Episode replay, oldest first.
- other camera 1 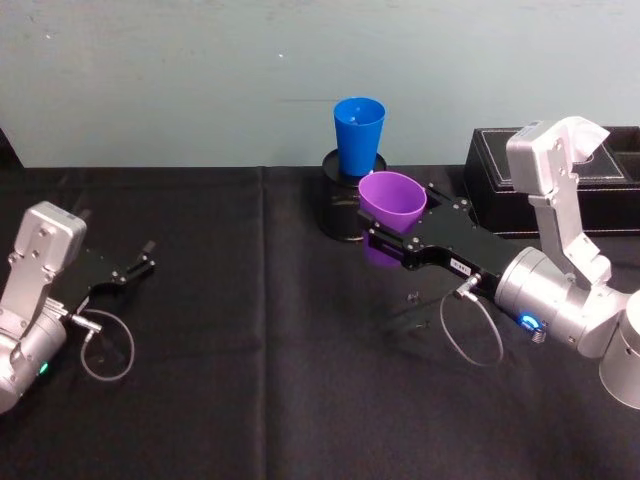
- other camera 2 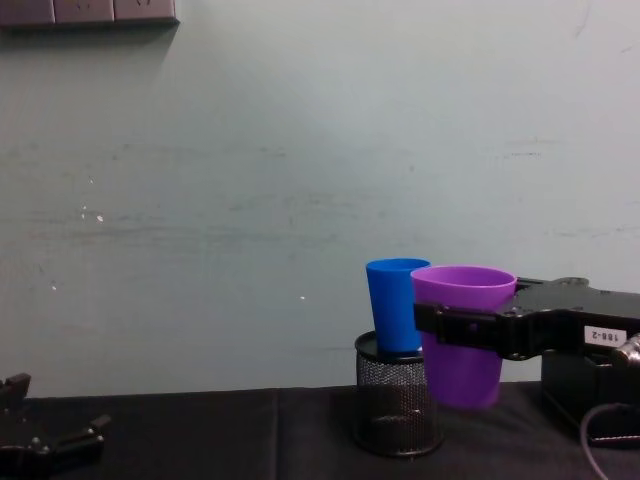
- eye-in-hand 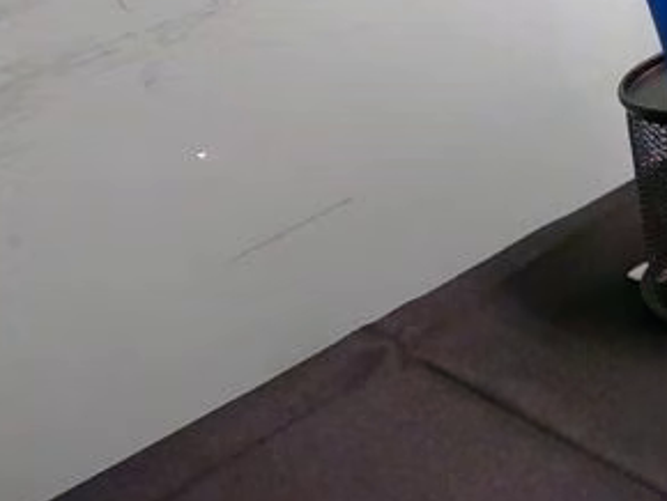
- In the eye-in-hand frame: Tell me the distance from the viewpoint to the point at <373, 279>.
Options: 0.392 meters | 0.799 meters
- 0.799 meters
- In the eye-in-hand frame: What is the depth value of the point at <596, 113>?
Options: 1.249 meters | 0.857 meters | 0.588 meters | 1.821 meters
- 0.857 meters
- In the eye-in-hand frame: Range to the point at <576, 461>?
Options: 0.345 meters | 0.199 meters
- 0.345 meters
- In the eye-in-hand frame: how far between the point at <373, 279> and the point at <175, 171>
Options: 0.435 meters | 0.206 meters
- 0.206 meters
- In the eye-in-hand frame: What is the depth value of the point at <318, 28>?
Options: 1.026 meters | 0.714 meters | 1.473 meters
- 0.714 meters
